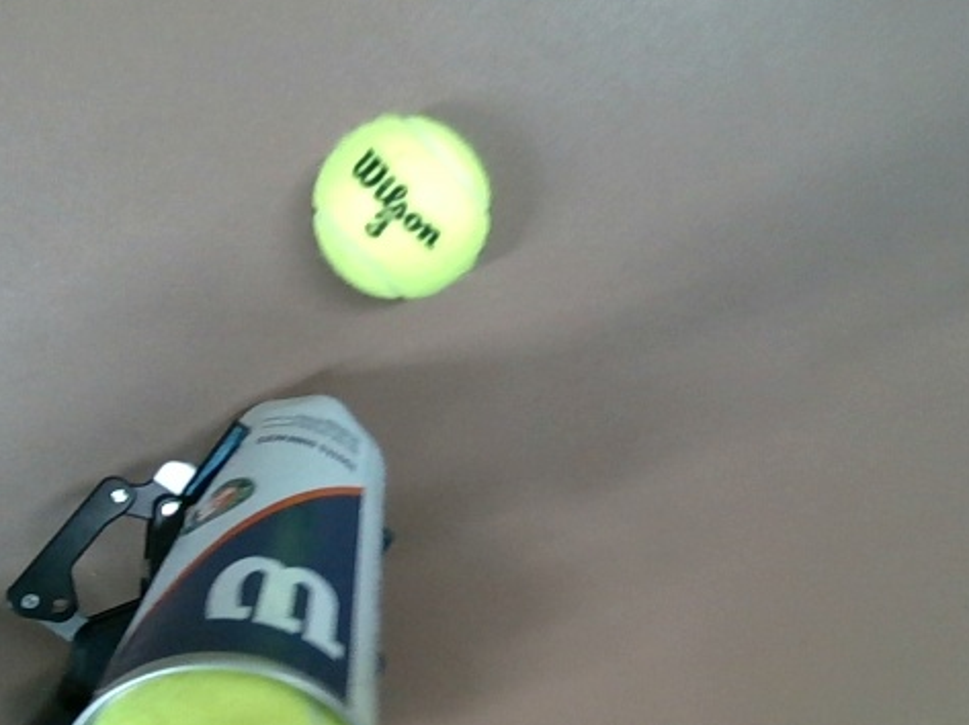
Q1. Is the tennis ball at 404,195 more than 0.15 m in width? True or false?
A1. False

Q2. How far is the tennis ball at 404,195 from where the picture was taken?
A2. Somewhere near 11.2 in.

